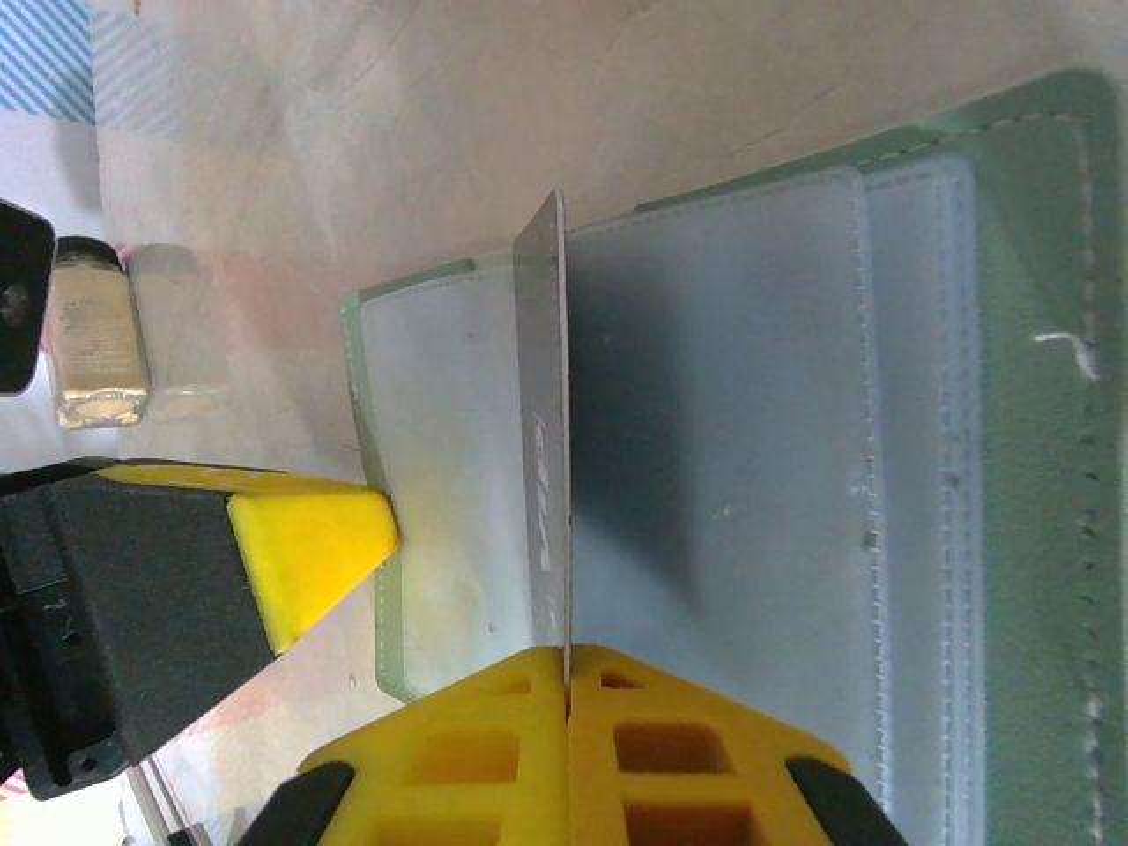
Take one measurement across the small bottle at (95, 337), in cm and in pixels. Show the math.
Real span ≈ 11.3 cm
Edges: (84, 236), (105, 426)
Span in the image = sqrt((105 - 84)^2 + (426 - 236)^2) = 191 px
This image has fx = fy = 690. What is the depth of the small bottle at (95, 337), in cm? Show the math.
Depth = focal length * real span / span in the image = 690 * 11.3 / 191 = 40.8 cm
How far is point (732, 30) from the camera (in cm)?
9.5
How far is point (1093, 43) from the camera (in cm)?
6.6
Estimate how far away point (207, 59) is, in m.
0.273
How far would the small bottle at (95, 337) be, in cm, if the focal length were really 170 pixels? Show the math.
Depth = focal length * real span / span in the image = 170 * 11.3 / 191 = 10.1 cm
